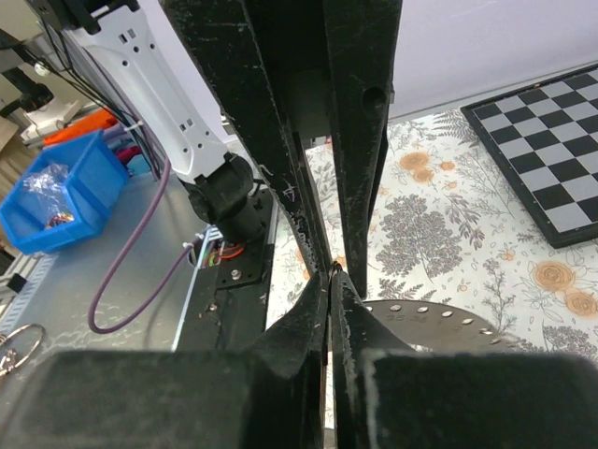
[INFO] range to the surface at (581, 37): 685 mm
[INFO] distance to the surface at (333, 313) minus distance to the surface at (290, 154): -36 mm
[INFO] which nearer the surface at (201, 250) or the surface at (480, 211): The surface at (480, 211)
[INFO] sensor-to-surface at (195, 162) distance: 505 mm
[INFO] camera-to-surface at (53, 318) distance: 678 mm
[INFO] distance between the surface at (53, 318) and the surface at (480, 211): 673 mm
